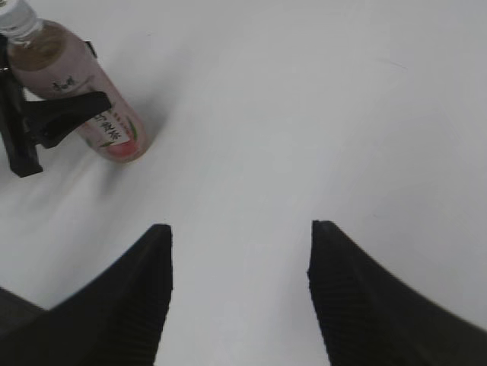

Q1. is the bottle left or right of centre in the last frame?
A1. left

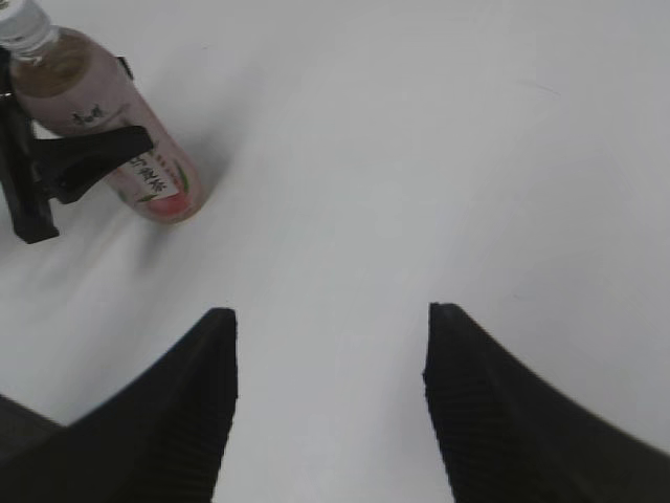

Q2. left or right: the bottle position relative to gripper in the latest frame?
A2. left

